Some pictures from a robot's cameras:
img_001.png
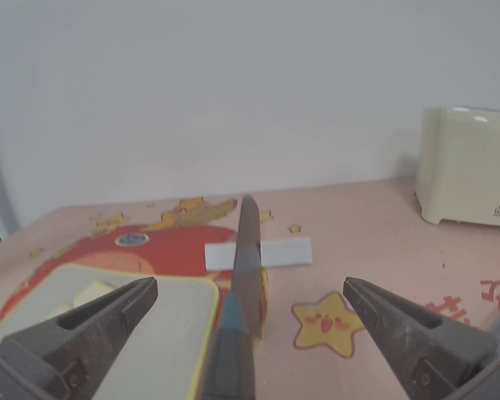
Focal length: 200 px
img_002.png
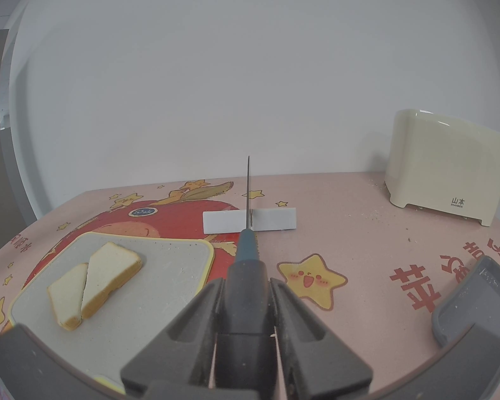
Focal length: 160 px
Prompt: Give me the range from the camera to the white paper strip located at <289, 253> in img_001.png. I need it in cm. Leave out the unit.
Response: 21.1

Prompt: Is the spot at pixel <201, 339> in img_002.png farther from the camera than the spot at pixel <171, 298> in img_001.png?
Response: no

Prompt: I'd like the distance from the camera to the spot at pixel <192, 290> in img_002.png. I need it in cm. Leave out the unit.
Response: 12.8

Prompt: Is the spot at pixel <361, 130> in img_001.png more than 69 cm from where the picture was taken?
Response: no

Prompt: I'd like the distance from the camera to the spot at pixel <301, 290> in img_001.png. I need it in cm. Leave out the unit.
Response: 18.1

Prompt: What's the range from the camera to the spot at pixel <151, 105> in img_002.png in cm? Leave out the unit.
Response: 35.3

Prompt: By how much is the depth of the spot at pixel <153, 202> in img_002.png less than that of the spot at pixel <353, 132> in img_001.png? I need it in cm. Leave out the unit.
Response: 5.5

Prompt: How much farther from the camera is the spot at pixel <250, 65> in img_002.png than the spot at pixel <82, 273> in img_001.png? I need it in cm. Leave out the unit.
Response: 9.4

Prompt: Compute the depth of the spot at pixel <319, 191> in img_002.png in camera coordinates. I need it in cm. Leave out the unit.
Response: 30.5

